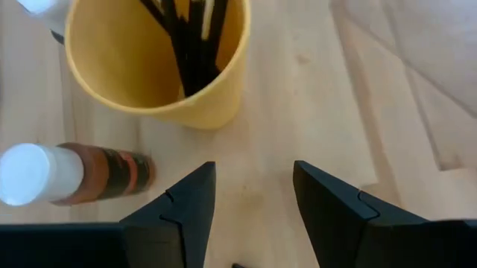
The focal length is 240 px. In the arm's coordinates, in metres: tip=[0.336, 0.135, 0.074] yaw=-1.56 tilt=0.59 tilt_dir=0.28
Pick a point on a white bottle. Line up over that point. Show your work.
White bottle: at (42, 170)
Where the gripper would land: (268, 177)
Gap right in the picture: about -0.090 m
Gap up in the picture: about 0.000 m
Picture right, in the arm's axes = (cos(yaw), sin(yaw)) = (cos(-1.56), sin(-1.56)) = (0.011, -1.000)
Picture up, in the arm's axes = (-sin(yaw), cos(yaw)) = (1.000, 0.011)
Move = gap right * picture right + gap up * picture up = -0.090 * (0.011, -1.000) + 0.000 * (1.000, 0.011) = (-0.001, 0.090) m
Goal = tip + move = (0.336, 0.135) + (-0.001, 0.090) = (0.335, 0.225) m
Distance to move = sqrt((-0.001)^2 + 0.090^2) = 0.090 m
Already lined up (within 0.02 m)? 0.090 >= 0.02, so no
